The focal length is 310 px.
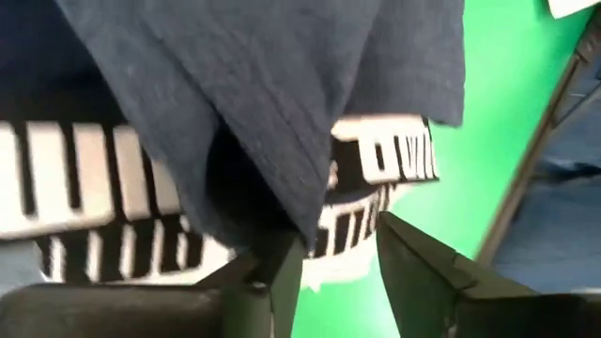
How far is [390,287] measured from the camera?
89 mm

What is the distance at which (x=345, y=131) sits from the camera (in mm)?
115

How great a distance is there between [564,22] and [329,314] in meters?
0.295

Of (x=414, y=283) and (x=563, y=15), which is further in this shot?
(x=563, y=15)

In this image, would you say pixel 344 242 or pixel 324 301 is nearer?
pixel 344 242

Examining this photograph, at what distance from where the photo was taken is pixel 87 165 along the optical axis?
8.1cm

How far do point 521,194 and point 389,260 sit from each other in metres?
0.240

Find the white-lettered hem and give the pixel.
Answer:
(112, 188)

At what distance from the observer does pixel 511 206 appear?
26.1cm

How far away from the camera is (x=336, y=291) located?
0.216m

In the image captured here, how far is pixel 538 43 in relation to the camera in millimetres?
237

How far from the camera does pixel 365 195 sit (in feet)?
0.394

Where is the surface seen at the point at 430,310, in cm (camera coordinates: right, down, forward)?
(2.8, 3.0, 6.6)

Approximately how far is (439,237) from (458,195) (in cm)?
3.6

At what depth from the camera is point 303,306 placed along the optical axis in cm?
20.9

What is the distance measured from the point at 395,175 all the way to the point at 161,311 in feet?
0.351

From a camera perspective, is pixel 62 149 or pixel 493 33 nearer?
pixel 62 149

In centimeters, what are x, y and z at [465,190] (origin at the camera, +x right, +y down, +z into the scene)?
(12.9, 1.4, 24.0)
